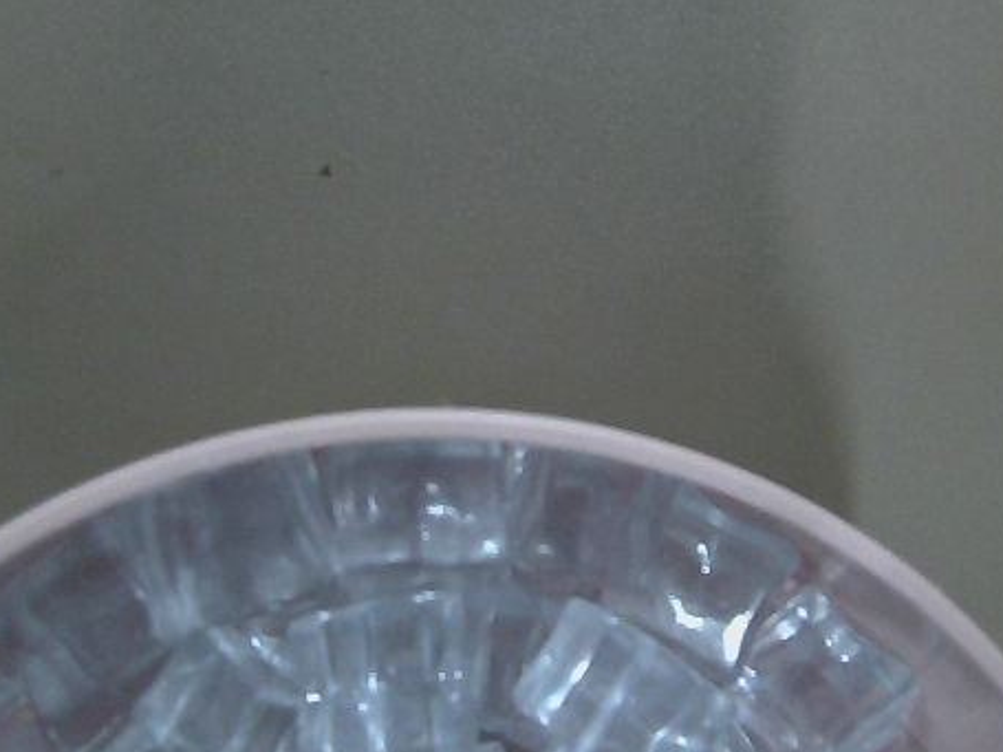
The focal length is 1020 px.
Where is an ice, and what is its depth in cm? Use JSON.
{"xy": [821, 693], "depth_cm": 16.7}
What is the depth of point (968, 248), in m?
0.225
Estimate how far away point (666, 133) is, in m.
0.217
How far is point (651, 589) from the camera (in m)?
0.167
